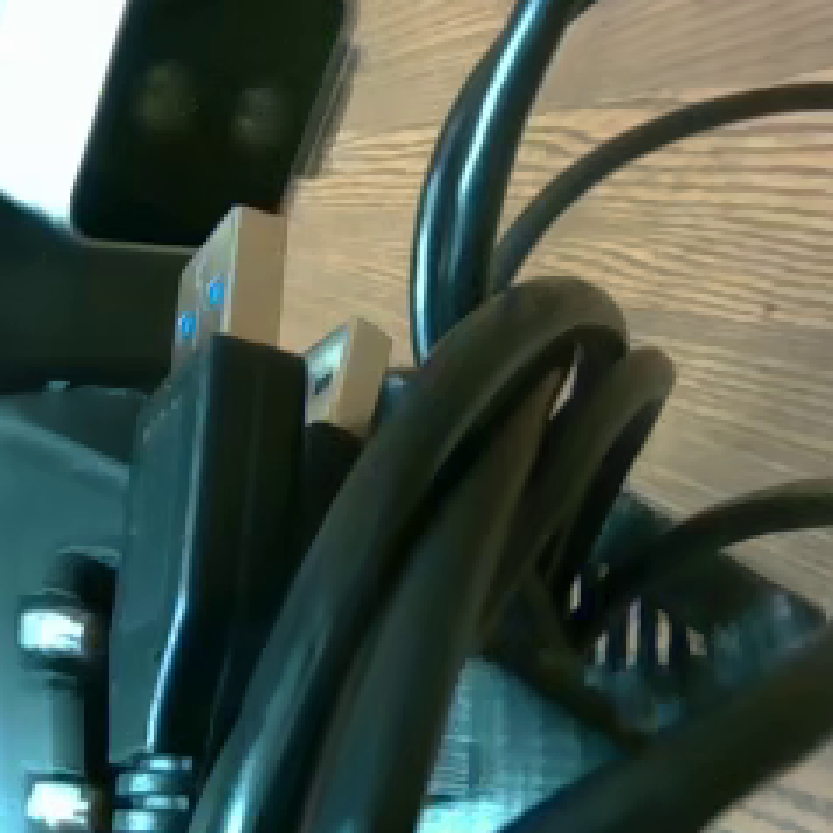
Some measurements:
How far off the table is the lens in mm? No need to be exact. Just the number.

251

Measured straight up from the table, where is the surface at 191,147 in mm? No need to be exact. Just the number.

210

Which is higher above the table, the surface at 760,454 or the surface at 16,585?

surface at 16,585

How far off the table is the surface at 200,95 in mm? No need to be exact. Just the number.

210

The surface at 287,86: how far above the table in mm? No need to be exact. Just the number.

197

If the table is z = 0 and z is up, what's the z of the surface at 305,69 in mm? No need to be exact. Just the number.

195

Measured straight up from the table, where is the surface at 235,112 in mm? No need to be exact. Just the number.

204

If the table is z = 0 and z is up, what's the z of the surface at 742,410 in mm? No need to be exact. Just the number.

0

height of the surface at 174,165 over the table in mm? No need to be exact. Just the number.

212

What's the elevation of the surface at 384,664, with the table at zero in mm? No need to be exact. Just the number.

216

